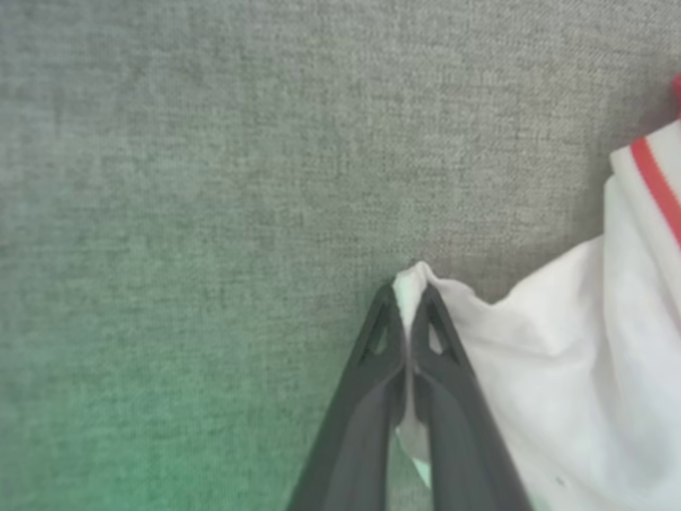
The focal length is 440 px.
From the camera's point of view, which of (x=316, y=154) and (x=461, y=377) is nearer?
(x=461, y=377)

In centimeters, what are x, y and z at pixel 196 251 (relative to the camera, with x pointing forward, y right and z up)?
(9.5, -2.8, 0.1)

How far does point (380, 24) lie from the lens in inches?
3.56

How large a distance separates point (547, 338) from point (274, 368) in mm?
59

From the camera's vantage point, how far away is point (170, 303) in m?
0.096

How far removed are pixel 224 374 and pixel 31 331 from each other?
0.037 metres

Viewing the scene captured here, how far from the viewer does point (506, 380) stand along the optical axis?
9.2 cm

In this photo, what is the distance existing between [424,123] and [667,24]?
70 millimetres

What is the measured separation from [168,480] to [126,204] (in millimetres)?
58

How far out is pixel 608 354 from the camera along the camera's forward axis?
9.1 cm

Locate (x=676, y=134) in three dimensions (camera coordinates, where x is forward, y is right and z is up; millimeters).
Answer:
(83, 73, 26)

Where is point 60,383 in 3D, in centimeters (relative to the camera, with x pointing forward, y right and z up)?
(9.7, -5.4, -2.5)

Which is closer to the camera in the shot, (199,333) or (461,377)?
(461,377)

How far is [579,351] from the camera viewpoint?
0.093 m

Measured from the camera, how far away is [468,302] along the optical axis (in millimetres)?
93

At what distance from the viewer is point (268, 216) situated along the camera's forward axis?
0.310 ft

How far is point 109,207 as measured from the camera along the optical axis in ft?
0.304

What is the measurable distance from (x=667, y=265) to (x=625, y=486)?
0.048 metres

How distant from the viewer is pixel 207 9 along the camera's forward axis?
89mm

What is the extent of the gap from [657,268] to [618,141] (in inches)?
1.30
